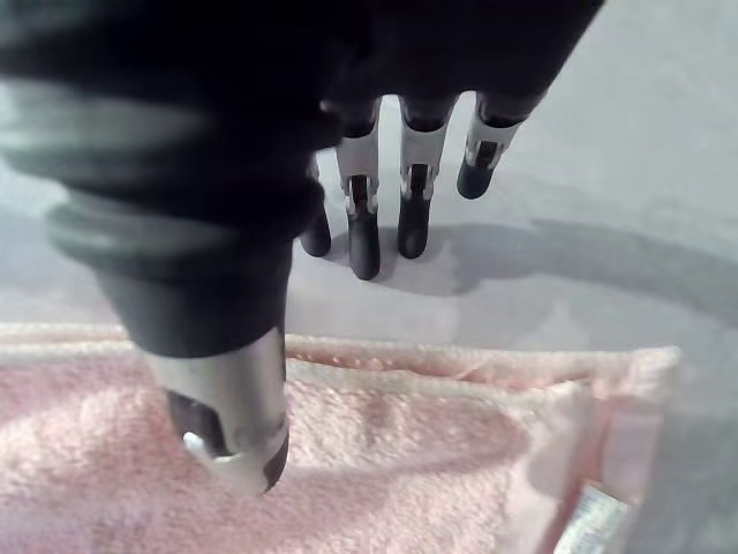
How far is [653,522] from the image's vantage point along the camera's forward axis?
18.7cm

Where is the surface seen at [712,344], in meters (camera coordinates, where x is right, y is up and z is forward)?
(0.190, -0.029, 0.184)

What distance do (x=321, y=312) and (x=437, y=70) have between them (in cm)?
9.7

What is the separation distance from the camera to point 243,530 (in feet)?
0.429

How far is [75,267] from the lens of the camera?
0.126 metres

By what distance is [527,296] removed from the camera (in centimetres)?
16.1

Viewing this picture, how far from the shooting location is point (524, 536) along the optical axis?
5.70 inches

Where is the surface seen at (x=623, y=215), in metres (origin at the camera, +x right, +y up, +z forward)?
(0.127, 0.036, 0.167)

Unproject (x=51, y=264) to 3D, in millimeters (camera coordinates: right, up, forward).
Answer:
(-111, 9, 124)

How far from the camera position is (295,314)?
14.1 centimetres

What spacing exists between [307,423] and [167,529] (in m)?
0.065

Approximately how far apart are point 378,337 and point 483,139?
0.085 meters

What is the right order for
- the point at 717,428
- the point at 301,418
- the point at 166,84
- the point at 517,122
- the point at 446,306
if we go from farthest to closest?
the point at 717,428 > the point at 446,306 > the point at 301,418 > the point at 517,122 > the point at 166,84

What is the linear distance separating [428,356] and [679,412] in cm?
15.4

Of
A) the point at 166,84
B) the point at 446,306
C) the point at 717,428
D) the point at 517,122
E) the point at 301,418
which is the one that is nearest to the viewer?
the point at 166,84

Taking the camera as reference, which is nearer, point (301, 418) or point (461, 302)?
point (301, 418)

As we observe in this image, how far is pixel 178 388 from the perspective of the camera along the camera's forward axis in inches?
2.45

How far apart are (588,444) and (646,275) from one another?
0.088 m

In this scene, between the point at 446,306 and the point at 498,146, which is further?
the point at 446,306

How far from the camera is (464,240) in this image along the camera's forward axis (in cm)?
15.3

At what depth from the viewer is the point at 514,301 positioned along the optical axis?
160mm

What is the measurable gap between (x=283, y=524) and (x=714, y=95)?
0.938 feet
